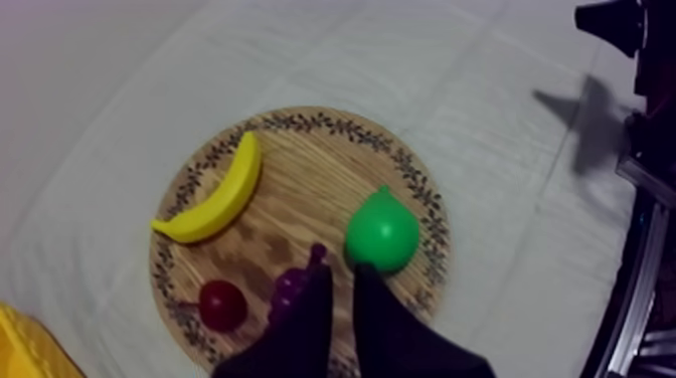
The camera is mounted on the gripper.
Let's figure out how wide the pear at (382, 231) is. Use inches. Digits only.
Answer: 2.7
How far off is the pear at (382, 231) from the small red fruit at (221, 304), in inches? Digits only.
Answer: 6.5
depth of the small red fruit at (221, 304)
Use inches. Digits only.
Answer: 13.6
